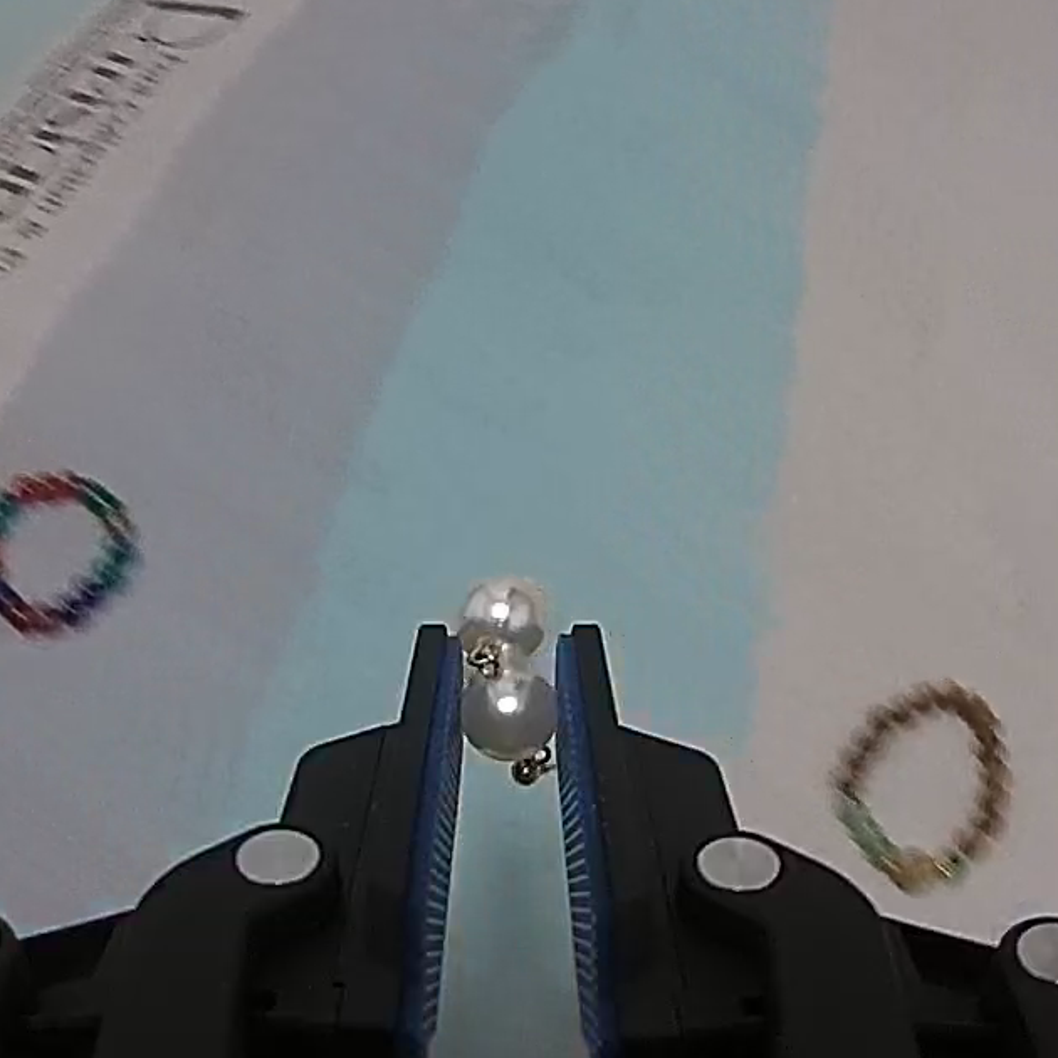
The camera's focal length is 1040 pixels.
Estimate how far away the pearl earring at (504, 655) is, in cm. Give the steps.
Physical size ≈ 2.2 cm
Endpoints: (502, 578), (509, 764)
Size in the image = √((509 − 502)² + (764 − 578)²) = 186 px
Distance from the camera = focal length × physical size ÷ size in the image = 1040 × 2.2 ÷ 186 = 12.3 cm
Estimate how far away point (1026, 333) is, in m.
0.401
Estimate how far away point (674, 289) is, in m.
0.417
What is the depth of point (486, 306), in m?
0.412
